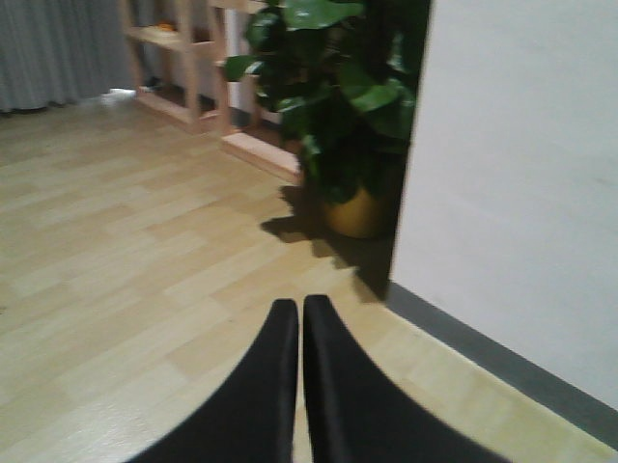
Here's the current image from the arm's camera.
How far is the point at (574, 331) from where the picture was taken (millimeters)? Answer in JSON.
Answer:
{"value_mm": 1102}
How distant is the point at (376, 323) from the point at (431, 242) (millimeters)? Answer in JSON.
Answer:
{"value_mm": 329}
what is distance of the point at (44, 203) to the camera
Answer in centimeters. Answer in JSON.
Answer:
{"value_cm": 201.7}
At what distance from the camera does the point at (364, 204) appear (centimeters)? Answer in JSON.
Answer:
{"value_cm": 174.1}
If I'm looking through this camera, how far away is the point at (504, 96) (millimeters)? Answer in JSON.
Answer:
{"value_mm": 1036}
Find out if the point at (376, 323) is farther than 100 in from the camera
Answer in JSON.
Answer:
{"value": false}
